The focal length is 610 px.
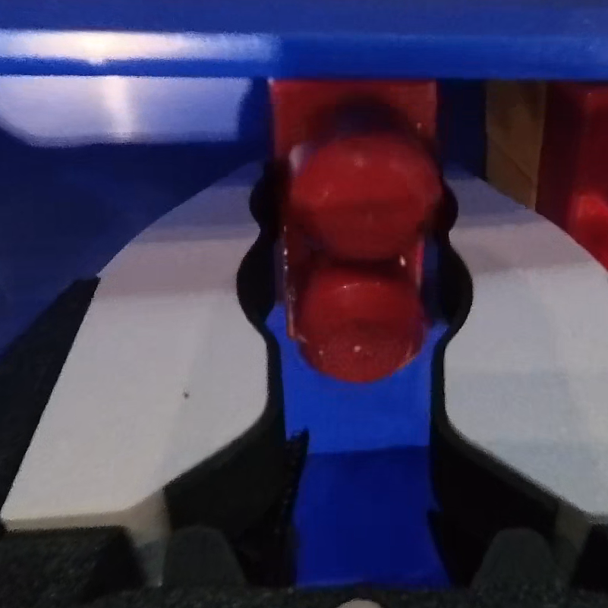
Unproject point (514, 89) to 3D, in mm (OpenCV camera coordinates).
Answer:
(54, -55, 144)

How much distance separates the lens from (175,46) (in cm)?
6.5

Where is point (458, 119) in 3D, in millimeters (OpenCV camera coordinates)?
(47, -56, 172)

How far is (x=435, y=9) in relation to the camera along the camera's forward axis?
0.100 metres

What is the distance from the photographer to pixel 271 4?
9.7 centimetres

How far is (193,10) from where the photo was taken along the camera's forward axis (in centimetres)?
8.6

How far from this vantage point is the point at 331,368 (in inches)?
4.77

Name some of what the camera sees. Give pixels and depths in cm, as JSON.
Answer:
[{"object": "red two-stud block", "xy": [360, 326], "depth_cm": 11.6}]

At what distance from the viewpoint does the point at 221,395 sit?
7.7 cm

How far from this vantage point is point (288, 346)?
0.228 m

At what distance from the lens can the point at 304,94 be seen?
11.1cm
